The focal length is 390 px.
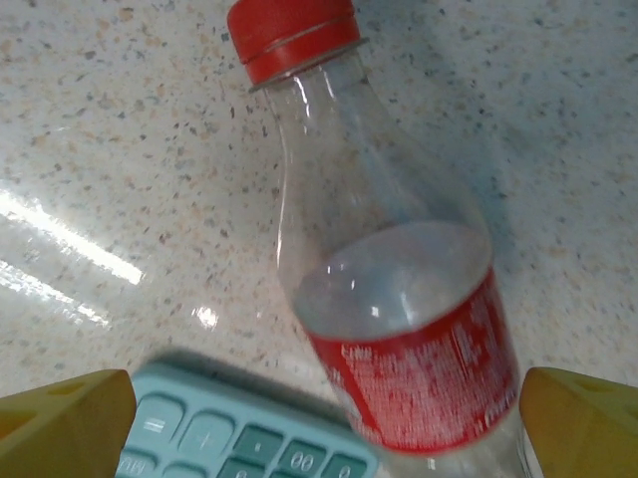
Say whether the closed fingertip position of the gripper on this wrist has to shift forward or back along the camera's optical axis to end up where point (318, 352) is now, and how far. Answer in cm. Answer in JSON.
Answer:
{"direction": "forward", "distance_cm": 2.0}

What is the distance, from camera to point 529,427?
90 mm

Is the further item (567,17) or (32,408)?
(567,17)

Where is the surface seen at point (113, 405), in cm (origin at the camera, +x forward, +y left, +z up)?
(8.5, 4.5, -3.6)

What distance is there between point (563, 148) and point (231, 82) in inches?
4.87

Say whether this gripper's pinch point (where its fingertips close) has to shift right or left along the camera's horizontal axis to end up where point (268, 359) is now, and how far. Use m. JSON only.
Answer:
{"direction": "left", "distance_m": 0.023}

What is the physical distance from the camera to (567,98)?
0.458 feet

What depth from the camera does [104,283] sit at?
5.68 inches

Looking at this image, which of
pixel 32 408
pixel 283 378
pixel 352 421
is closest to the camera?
pixel 32 408

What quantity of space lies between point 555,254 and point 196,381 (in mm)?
157

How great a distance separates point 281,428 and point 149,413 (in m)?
0.054

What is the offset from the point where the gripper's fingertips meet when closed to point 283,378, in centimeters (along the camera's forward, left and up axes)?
(7.6, 1.7, -2.5)

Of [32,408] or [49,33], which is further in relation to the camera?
[49,33]

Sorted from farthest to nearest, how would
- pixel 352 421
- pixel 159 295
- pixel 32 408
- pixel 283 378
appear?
pixel 283 378, pixel 159 295, pixel 352 421, pixel 32 408

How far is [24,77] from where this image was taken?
0.118 metres

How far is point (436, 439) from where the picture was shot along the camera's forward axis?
0.107 meters

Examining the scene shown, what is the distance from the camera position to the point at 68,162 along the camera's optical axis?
0.128 meters

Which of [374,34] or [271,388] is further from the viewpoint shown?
[271,388]

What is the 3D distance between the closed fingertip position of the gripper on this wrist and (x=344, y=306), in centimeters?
2.1

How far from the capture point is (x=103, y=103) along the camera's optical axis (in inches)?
4.84

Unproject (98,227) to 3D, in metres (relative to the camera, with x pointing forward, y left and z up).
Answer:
(0.137, 0.078, 0.005)

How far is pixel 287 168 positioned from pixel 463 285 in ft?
0.236

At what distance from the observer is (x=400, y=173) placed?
14.2cm

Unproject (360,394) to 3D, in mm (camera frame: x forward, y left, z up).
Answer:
(108, -11, -42)

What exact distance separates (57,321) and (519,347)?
196mm

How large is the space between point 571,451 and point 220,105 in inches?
5.11

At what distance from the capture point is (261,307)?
6.13 inches
